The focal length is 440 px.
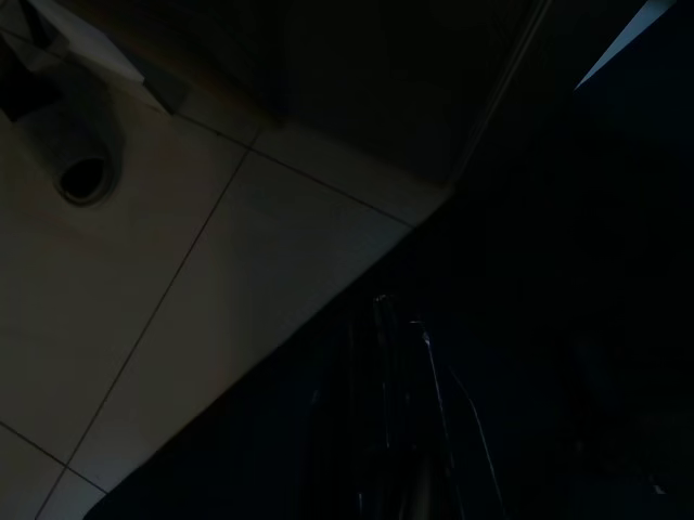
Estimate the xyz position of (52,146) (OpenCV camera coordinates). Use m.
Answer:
(-0.481, -0.186, 0.689)

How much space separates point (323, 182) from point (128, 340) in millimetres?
411

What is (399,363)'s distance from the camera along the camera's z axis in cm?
8.0

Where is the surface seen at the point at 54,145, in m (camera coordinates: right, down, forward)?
(-0.478, -0.187, 0.689)

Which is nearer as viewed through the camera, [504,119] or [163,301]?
[504,119]

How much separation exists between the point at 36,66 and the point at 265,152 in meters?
0.465

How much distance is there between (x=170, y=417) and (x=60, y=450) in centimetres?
17.9

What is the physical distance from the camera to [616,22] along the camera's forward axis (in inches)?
10.73

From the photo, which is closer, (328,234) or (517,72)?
(517,72)

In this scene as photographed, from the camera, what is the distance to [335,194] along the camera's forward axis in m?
0.714

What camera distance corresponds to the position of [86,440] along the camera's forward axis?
2.215ft

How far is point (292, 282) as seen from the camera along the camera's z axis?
70.0 cm

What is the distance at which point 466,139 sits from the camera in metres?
0.491

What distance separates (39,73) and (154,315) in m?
0.504

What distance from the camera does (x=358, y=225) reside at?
2.302 feet

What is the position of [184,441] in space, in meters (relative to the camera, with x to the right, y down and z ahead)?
(-0.258, 0.280, 0.668)

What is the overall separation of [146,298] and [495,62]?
0.620 metres

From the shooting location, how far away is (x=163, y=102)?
2.360ft

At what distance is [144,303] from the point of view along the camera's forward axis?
2.325 feet

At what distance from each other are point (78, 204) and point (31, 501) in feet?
1.559

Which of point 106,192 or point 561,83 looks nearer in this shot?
point 561,83
